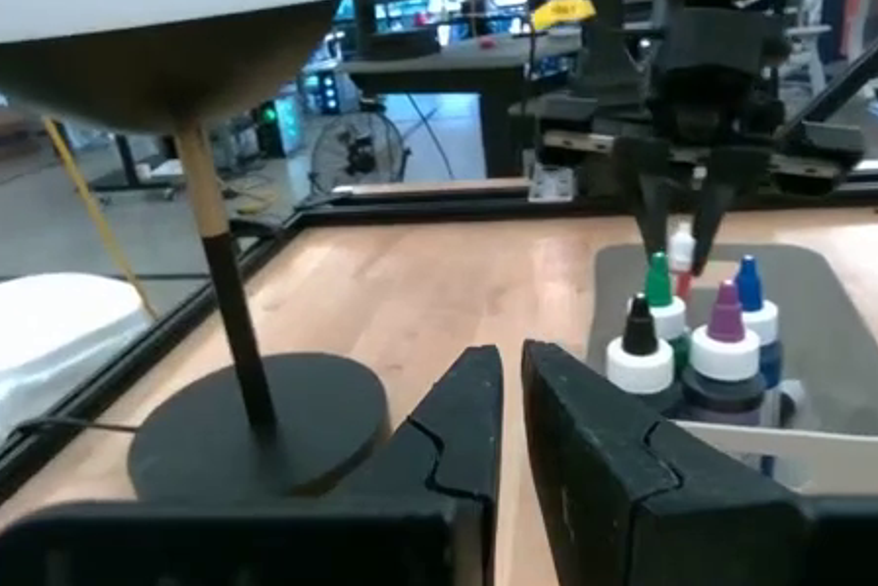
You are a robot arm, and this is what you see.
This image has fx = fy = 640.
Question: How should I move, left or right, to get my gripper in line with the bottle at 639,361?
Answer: right

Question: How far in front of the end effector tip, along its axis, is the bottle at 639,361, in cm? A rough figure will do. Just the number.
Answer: 14

